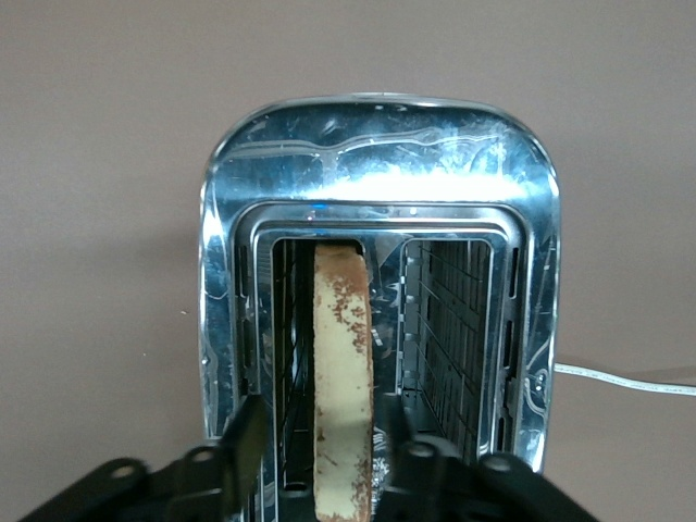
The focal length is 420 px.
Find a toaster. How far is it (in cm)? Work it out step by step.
Location: (440, 187)
Edge pixels: (199, 307), (556, 307)
Size in pixels = 556 - 199 = 357 px
Physical size ≈ 14.9 cm
Depth = focal length * physical size / size in pixels = 420 * 14.9 / 357 = 17.5 cm
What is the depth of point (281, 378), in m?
0.182
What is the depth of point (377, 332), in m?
0.195
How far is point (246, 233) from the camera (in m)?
0.164
